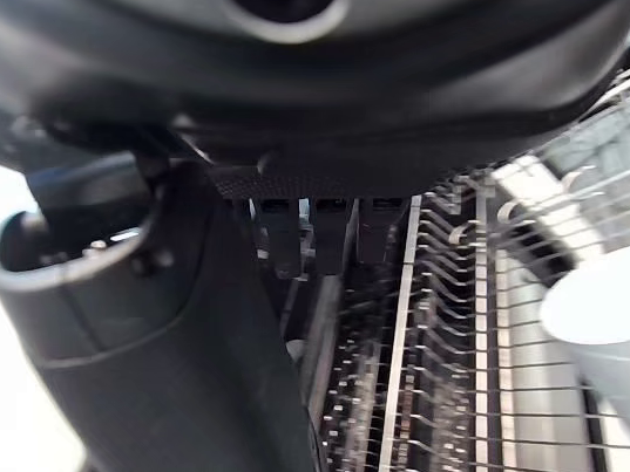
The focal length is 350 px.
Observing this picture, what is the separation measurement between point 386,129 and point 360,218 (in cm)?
7.4

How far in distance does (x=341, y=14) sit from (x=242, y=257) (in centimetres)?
4.9

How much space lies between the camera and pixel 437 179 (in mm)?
73

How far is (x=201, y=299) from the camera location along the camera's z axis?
0.06 meters

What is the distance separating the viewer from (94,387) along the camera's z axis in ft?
0.19

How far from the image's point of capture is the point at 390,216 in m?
0.12

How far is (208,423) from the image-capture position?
68 millimetres

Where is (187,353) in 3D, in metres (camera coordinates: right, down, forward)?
(-0.022, 0.021, 0.062)

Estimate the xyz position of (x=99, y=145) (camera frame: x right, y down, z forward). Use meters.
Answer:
(-0.033, -0.014, 0.055)

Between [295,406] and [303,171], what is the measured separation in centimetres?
5.9

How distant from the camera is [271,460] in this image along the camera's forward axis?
0.262 ft

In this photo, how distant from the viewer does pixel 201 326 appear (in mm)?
64

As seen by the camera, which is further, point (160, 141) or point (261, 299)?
point (261, 299)

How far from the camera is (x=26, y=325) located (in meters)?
0.05

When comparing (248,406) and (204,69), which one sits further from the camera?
(248,406)

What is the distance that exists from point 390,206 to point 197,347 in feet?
0.25

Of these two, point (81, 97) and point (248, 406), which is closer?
point (81, 97)

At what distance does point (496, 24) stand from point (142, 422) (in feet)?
0.27

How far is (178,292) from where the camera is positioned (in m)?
0.06

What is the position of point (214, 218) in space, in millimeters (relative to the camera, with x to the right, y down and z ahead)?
(-20, -3, 70)

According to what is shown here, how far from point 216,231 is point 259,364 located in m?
0.03
